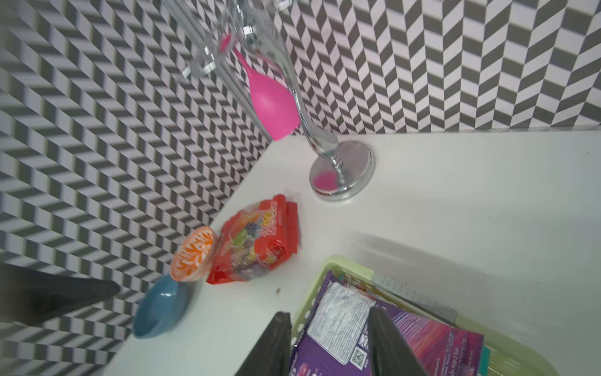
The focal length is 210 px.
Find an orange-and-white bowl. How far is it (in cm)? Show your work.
Position in the image: (193, 257)
Opposite edges: (187, 281), (199, 227)
Apparent span = √((199 − 187)² + (281 − 227)²) = 55 px
True span ≈ 11.9 cm
Distance from the camera = focal length × true span ÷ apparent span = 210 × 11.9 ÷ 55 = 45.4 cm
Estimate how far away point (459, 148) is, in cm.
37.7
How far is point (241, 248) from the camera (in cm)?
38.5
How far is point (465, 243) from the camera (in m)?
0.290
